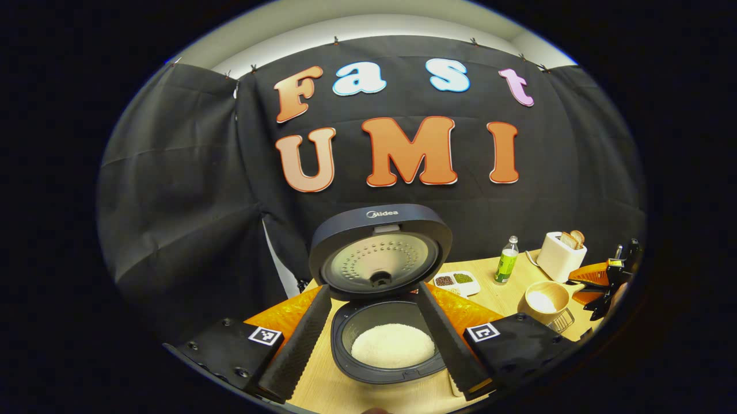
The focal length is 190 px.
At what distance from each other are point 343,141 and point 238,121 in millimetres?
667

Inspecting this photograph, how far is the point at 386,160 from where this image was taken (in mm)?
701

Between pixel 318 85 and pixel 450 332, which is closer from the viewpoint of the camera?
pixel 450 332

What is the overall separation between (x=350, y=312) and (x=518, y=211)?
2.588 feet

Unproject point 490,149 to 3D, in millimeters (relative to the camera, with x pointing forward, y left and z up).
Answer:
(585, -494, 279)

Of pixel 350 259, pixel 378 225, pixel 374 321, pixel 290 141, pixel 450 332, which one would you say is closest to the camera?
pixel 450 332

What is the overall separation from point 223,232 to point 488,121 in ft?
4.099

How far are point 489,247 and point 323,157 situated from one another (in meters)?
0.882

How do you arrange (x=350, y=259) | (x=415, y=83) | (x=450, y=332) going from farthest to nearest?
1. (x=415, y=83)
2. (x=350, y=259)
3. (x=450, y=332)

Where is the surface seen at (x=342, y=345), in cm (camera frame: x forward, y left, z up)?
(23.2, 4.3, -26.3)

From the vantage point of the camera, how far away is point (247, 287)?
2.278 feet

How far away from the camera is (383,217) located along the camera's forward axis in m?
0.219

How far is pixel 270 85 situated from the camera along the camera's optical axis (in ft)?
2.242

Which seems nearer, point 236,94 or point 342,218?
point 342,218

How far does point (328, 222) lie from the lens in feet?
0.782

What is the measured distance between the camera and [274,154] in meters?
0.836

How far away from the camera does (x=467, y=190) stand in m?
0.659

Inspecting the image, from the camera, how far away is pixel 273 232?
0.950m

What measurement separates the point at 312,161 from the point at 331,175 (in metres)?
0.120

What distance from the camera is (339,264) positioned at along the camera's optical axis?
0.284 m

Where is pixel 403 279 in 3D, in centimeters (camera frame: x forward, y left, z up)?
(34.0, -7.1, -15.7)

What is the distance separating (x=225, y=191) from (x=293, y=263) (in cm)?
63.2

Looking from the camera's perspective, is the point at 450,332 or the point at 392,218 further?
the point at 392,218
